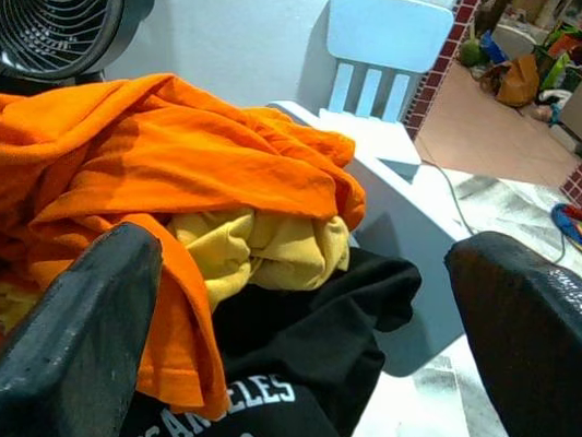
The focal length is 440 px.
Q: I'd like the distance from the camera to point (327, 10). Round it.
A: 135 cm.
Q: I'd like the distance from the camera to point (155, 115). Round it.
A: 34 cm.
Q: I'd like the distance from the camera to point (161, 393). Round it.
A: 25 cm.
